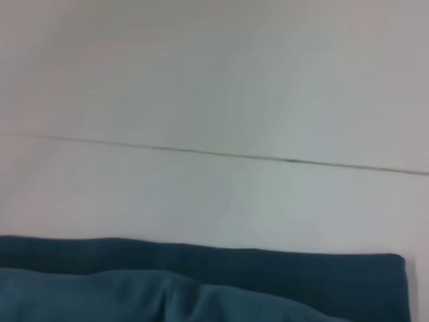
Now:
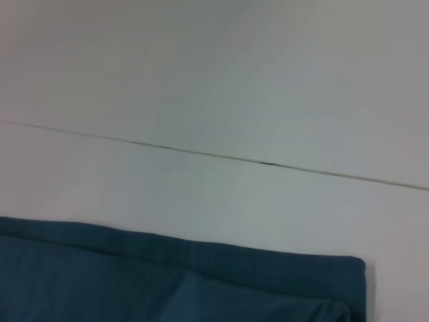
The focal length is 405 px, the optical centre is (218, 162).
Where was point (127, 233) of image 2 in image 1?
[160, 245]
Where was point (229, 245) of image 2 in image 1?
[262, 250]
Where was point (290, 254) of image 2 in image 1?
[325, 256]
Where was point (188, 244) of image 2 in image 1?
[221, 252]
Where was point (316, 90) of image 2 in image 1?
[338, 79]
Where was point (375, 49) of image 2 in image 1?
[396, 29]
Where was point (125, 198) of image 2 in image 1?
[154, 209]
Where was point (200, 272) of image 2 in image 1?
[236, 280]
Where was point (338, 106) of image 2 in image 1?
[362, 95]
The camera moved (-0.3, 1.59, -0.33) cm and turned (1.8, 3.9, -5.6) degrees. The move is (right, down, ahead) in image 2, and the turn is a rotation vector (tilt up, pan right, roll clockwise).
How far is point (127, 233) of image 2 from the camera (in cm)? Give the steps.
Match in image 1: (160, 245)
Lens distortion: small
Corrected for the turn = (160, 245) rotated by (-1.8, -3.9, 5.6) degrees = (122, 252)
Disparity in y = 252 - 233 = 19 px
Pixels from centre = 252 - 162 = 90 px
Depth = (focal length · move down - pixels from centre · move ahead) / disparity = (405 · 1.59 - 90 · (-0.33)) / 19 = (643.95 - (-29.7)) / 19 = 673.65 / 19 = 35.5 cm
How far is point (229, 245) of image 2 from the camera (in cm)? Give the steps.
Match in image 1: (262, 250)
Lens distortion: small
Corrected for the turn = (262, 250) rotated by (-1.8, -3.9, 5.6) degrees = (225, 266)
Disparity in y = 266 - 245 = 21 px
Pixels from centre = 266 - 162 = 104 px
Depth = (focal length · move down - pixels from centre · move ahead) / disparity = (405 · 1.59 - 104 · (-0.33)) / 21 = (643.95 - (-34.32)) / 21 = 678.27 / 21 = 32.3 cm
